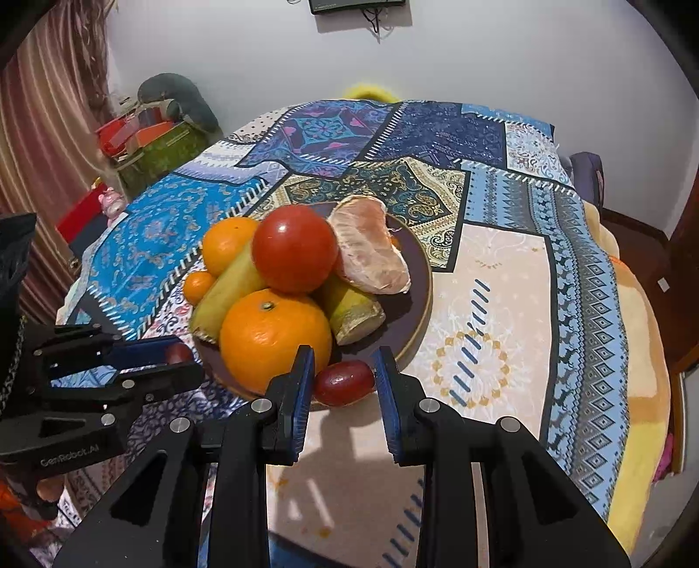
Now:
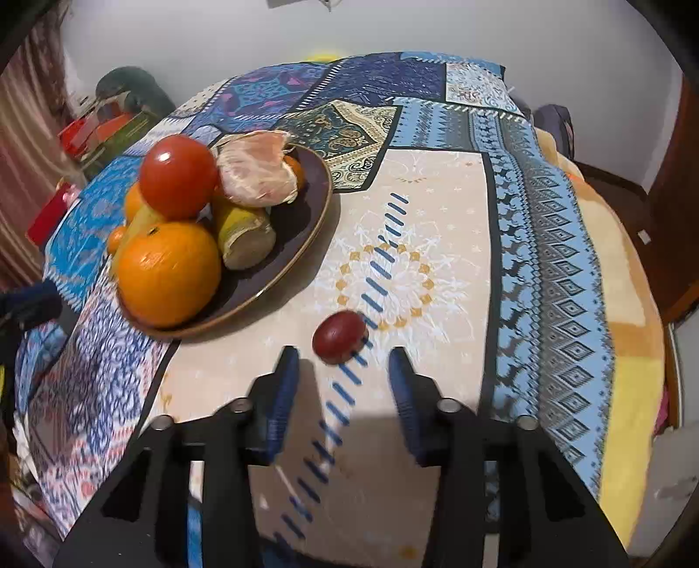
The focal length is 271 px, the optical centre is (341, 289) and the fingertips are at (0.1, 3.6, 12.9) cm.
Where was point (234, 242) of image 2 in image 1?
[355, 327]
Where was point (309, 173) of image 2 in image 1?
[407, 252]
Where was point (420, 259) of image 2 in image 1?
[500, 347]
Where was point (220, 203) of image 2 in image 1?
[333, 280]
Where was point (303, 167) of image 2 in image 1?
[402, 245]
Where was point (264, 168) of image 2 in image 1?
[380, 253]
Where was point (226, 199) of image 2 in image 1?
[345, 280]
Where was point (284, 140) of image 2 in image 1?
[383, 213]
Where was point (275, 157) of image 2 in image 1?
[384, 237]
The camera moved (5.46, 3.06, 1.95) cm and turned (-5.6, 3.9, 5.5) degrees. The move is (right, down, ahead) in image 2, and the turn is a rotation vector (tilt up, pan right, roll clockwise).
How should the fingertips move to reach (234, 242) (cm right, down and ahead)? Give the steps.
Same point in image 1: (355, 327)
Lens distortion: small
Without the rotation = (355, 327) rotated by (5.6, -3.9, -5.5) degrees = (339, 300)
Parallax in x = 339 - 234 = 105 px
Pixels from centre = 339 - 341 = -2 px
Depth = (focal length * move right - pixels from centre * move ahead) / parallax = (271 * 5.46 - (-2) * 1.95) / 105 = (1479.66 - (-3.9)) / 105 = 1483.56 / 105 = 14.1 cm
Right of the camera ≈ -5.9 cm
Down from the camera ≈ -2.6 cm
From the fingertips = (right, down, depth) - fingertips = (-5.9, -2.6, 14.1) - (0.1, 3.6, 12.9) = (-6.0, -6.2, 1.2) cm
Would the fingertips close on that exact spot? no
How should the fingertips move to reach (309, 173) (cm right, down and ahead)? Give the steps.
Same point in image 1: (407, 252)
Lens distortion: small
Without the rotation = (407, 252) rotated by (5.6, -3.9, -5.5) degrees = (384, 220)
Parallax in x = 384 - 309 = 75 px
Pixels from centre = 384 - 341 = 43 px
Depth = (focal length * move right - pixels from centre * move ahead) / parallax = (271 * 5.46 - 43 * 1.95) / 75 = (1479.66 - 83.85) / 75 = 1395.81 / 75 = 18.6 cm
Right of the camera ≈ -2.3 cm
Down from the camera ≈ -8.6 cm
From the fingertips = (right, down, depth) - fingertips = (-2.3, -8.6, 18.6) - (0.1, 3.6, 12.9) = (-2.4, -12.2, 5.7) cm
Would the fingertips close on that exact spot? no
